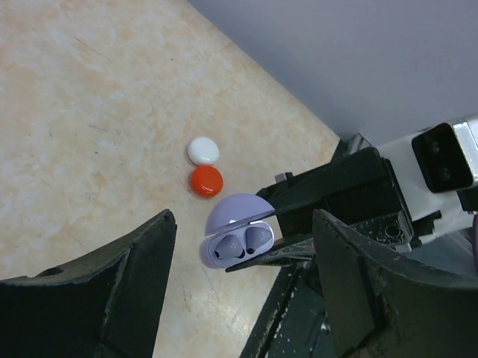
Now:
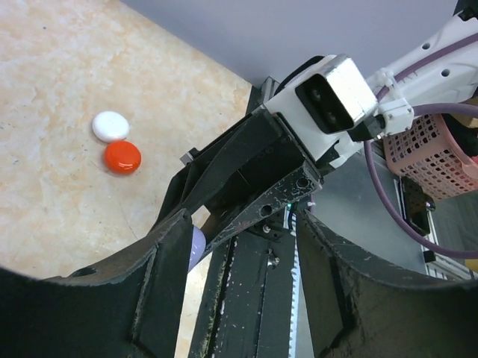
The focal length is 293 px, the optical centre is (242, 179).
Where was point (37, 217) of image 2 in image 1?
[123, 217]
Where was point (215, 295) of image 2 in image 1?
[259, 343]
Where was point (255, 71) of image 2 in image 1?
[346, 126]
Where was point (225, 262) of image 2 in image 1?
[277, 311]
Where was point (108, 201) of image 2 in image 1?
[184, 219]
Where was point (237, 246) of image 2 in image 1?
[294, 298]
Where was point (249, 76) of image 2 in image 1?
[339, 129]
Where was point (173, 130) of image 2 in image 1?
[256, 166]
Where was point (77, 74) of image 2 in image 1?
[187, 100]
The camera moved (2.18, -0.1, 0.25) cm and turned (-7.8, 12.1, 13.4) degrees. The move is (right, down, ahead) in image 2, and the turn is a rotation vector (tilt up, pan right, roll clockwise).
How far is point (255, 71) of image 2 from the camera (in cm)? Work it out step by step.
Match in image 1: (346, 126)
Lens distortion: small
Without the rotation = (346, 126) rotated by (7.8, -12.1, -13.4) degrees = (264, 72)
Disparity in x = 264 - 255 = 9 px, too small to triangulate
Depth: about 69.8 cm
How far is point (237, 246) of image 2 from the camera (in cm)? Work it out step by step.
Match in image 1: (294, 298)
Lens distortion: small
Without the rotation = (294, 298) rotated by (7.8, -12.1, -13.4) degrees = (251, 245)
Disparity in x = 251 - 237 = 14 px
Pixels from centre = 251 - 242 = 9 px
Depth = (focal length * move right - pixels from centre * move ahead) / disparity = (293 * 2.18 - 9 * 0.25) / 14 = (638.74 - 2.25) / 14 = 636.49 / 14 = 45.5 cm
